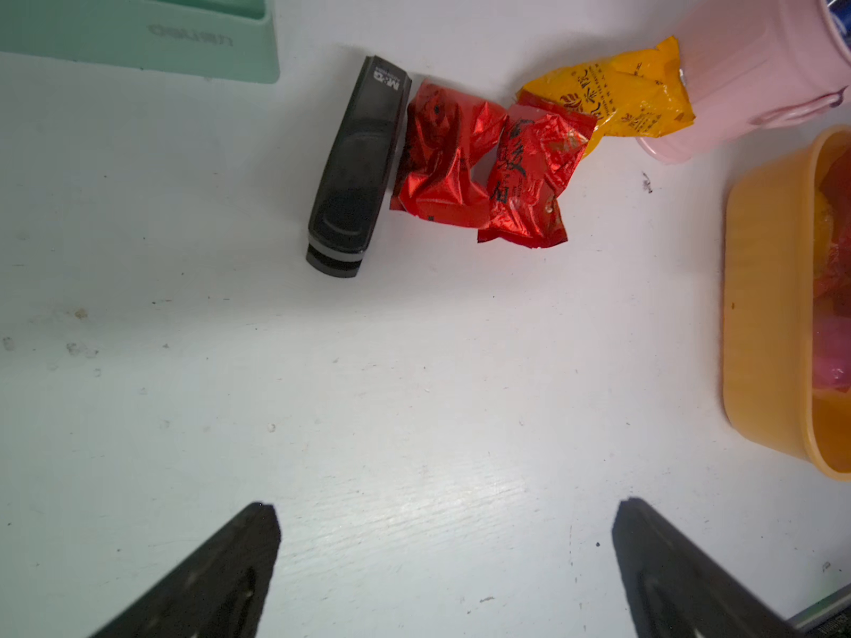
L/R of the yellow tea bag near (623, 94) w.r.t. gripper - Right.
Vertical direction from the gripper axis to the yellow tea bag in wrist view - Up.
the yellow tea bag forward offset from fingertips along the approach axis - 18.9 centimetres.
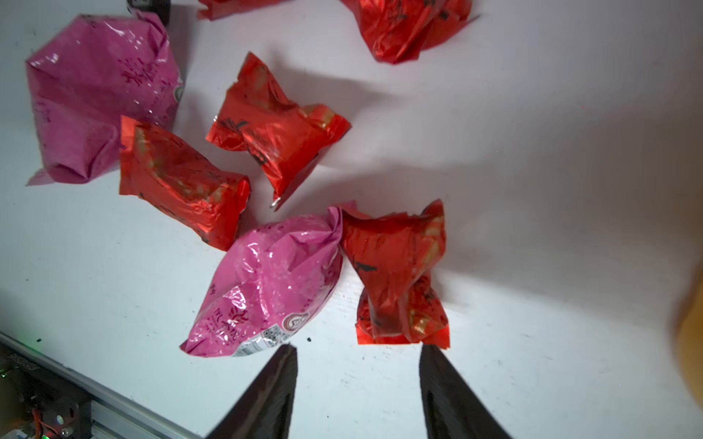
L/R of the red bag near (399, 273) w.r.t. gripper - Right.
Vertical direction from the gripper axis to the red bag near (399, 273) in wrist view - Up.
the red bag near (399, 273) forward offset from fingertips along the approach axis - 2.5 centimetres.
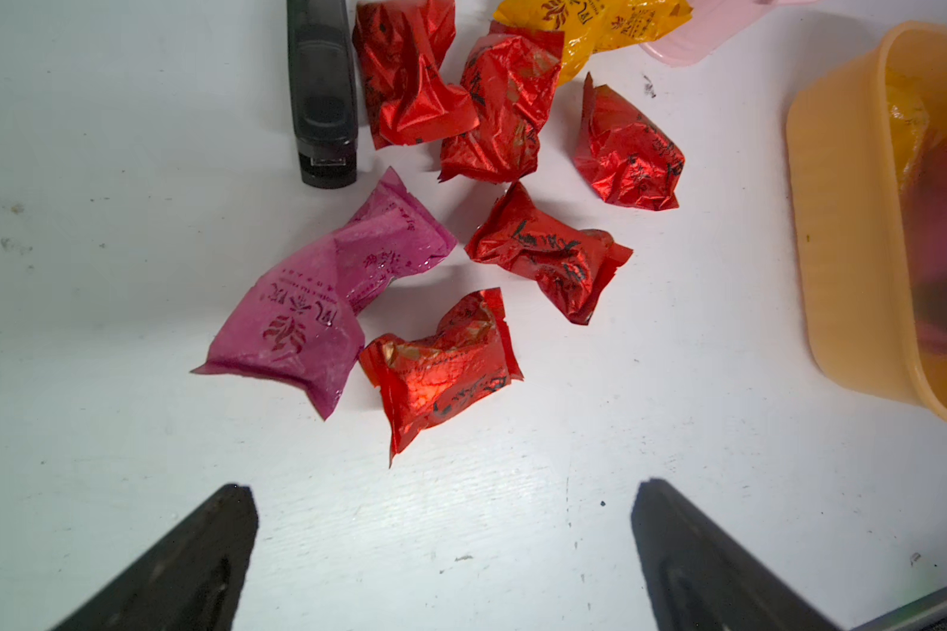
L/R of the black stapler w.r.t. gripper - Left.
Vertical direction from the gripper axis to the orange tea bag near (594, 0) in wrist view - Up.
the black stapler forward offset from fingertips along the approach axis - 13.7 centimetres.
